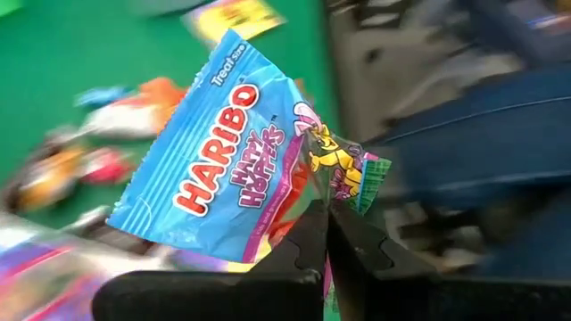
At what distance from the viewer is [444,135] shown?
473 millimetres

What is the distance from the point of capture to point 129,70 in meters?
0.30

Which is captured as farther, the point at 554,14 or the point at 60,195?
the point at 554,14

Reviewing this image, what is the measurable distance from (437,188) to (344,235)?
474 millimetres

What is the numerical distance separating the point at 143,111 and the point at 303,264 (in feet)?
0.81

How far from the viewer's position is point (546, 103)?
0.44 metres

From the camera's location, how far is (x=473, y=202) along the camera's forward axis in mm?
493

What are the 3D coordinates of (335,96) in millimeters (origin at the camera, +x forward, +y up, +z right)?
(305, 71, 50)

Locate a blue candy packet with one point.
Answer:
[234, 147]

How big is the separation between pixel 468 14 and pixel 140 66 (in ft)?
3.18

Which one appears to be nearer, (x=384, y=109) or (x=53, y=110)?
(x=53, y=110)

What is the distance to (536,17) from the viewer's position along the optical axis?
77.7cm

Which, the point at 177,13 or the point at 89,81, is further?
the point at 177,13

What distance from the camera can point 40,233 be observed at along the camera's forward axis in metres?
0.20

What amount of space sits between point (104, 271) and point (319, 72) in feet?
0.87

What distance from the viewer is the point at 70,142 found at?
0.25m

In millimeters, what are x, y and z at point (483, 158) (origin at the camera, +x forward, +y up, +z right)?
(453, 8, 308)

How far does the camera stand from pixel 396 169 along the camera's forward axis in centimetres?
52.2
